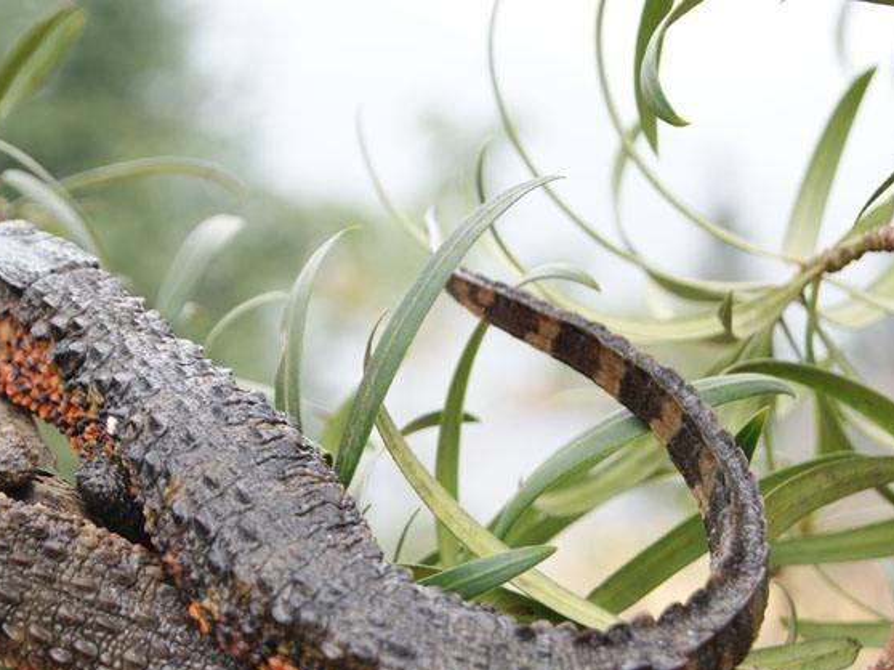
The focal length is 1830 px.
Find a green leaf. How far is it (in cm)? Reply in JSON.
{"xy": [412, 321], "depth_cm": 43.4}
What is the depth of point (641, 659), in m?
0.393
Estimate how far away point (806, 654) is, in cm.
44.6
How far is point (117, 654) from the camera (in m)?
0.431
